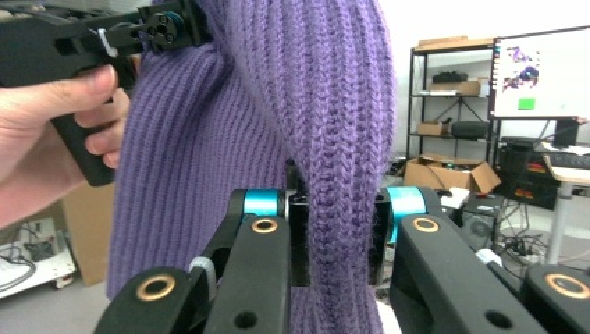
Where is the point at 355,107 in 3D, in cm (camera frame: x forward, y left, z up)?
(8.3, -1.6, 1.6)

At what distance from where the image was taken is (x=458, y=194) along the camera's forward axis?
157.9 cm

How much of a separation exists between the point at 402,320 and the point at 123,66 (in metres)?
0.191

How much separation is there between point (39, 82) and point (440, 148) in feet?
10.798

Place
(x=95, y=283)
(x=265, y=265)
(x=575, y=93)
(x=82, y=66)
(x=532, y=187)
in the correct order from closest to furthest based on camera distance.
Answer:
(x=265, y=265), (x=82, y=66), (x=575, y=93), (x=95, y=283), (x=532, y=187)

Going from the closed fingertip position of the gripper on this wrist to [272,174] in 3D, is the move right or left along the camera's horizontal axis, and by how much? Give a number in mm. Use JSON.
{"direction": "left", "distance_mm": 20}

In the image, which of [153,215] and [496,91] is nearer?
[153,215]

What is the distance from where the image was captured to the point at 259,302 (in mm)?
51

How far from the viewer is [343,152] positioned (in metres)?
0.083

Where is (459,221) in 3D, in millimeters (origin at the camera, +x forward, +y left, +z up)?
(1513, -827, -280)

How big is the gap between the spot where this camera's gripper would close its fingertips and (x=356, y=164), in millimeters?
31

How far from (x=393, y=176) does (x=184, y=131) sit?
3.091m

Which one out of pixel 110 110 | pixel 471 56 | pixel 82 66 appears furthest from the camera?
pixel 471 56

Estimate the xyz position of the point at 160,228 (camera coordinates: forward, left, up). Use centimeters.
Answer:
(16.8, 7.5, -3.5)

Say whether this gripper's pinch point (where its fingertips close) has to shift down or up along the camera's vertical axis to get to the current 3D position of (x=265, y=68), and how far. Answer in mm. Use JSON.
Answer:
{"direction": "up", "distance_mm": 35}

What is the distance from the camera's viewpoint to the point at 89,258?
1.655 meters

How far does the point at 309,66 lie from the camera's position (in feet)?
0.280

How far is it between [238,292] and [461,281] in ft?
0.132

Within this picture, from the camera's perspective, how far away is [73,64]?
0.473 feet

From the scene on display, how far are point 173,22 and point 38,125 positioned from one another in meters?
0.093

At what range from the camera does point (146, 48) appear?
16.0 cm

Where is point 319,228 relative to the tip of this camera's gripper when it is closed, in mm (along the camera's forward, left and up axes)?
(-27, 2, -11)

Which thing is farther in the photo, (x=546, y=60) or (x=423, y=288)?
(x=546, y=60)

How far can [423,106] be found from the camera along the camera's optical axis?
3.119 metres

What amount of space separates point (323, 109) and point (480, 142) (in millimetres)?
3106

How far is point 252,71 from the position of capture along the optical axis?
9.2cm

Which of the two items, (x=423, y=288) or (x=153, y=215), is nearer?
(x=423, y=288)
